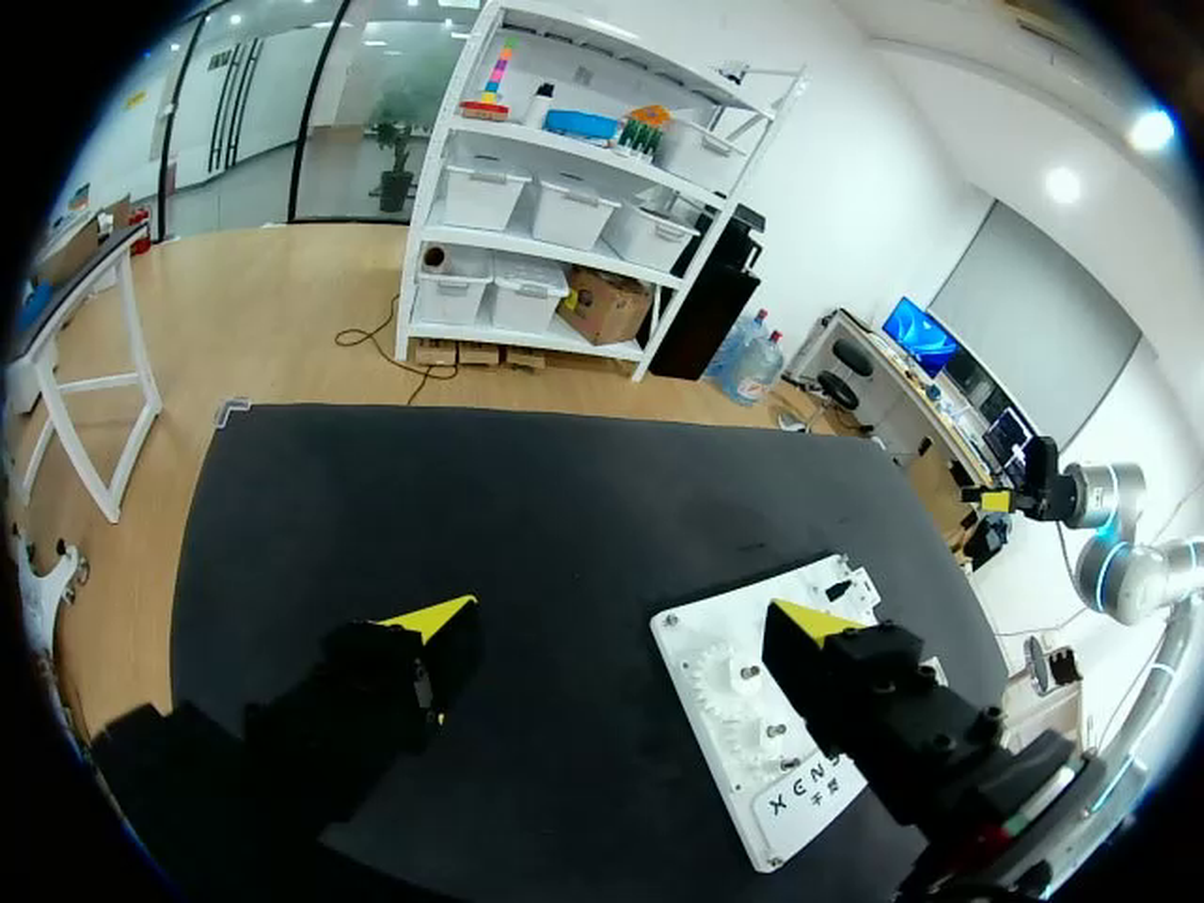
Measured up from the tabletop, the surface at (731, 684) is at 36mm.
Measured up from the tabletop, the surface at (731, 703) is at 20mm.
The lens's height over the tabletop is 259mm.
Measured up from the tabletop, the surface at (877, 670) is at 215mm.
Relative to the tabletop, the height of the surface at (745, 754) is 17mm.
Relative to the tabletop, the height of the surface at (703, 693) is 16mm.
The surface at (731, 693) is 29mm above the tabletop.
